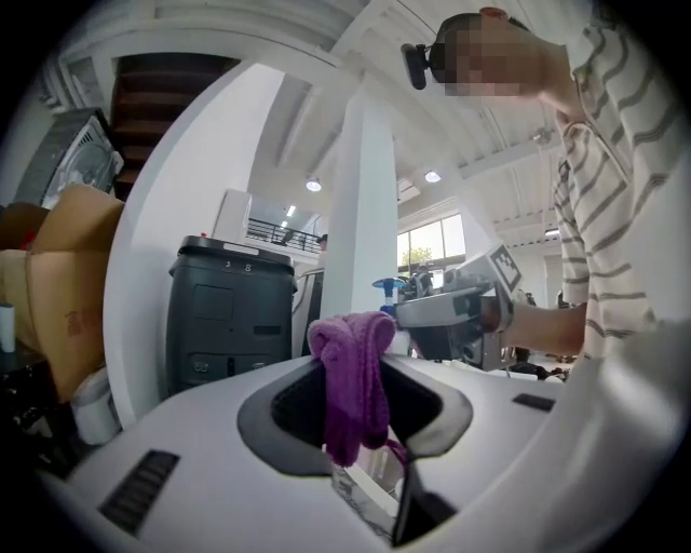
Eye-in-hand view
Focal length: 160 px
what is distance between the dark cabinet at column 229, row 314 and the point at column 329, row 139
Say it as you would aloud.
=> five hundred forty-nine centimetres
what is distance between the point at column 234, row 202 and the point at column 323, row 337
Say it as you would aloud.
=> one hundred ninety-six centimetres
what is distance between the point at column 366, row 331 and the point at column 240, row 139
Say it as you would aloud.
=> two hundred six centimetres
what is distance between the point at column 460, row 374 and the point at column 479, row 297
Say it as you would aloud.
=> thirteen centimetres
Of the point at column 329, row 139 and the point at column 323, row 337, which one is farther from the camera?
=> the point at column 329, row 139
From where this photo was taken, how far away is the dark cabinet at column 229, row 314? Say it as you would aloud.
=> fifty-four centimetres
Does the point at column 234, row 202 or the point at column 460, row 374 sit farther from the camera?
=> the point at column 234, row 202
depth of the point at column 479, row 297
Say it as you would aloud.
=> fifteen centimetres
